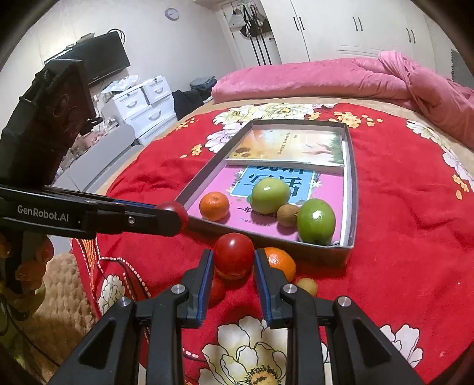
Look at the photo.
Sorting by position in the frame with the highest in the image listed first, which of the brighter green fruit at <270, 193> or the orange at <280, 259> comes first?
the brighter green fruit
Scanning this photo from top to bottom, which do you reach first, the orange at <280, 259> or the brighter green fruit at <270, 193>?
the brighter green fruit
